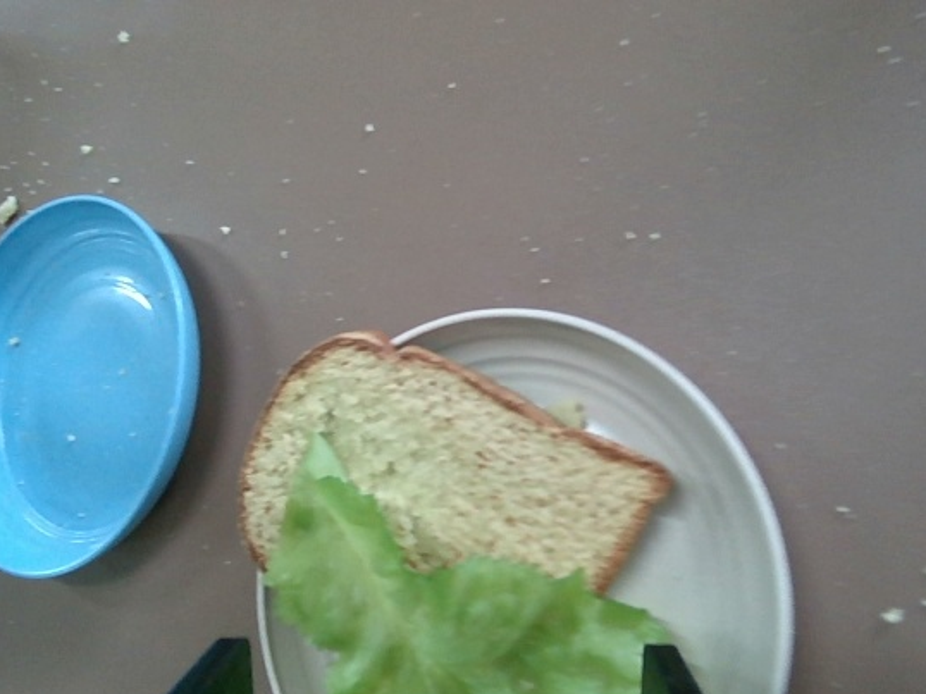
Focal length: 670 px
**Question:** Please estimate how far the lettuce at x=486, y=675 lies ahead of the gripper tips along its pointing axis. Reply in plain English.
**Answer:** Looking down the gripper's axis, the fingertips are behind the lettuce at x=486, y=675 by 2.6 centimeters.

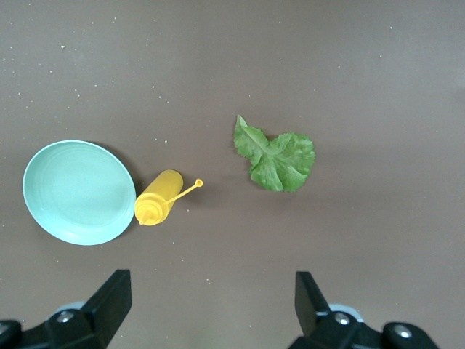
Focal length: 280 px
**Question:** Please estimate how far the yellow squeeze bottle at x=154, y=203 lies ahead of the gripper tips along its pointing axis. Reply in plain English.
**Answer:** Looking down the gripper's axis, the fingertips are behind the yellow squeeze bottle at x=154, y=203 by 21.5 centimeters.

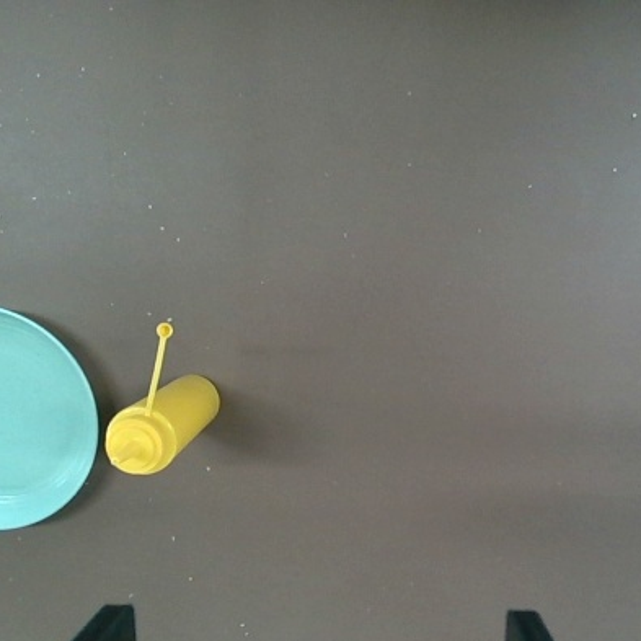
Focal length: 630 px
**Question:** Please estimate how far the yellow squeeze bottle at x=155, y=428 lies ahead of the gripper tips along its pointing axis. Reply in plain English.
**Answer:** Looking down the gripper's axis, the fingertips are behind the yellow squeeze bottle at x=155, y=428 by 25.8 centimeters.

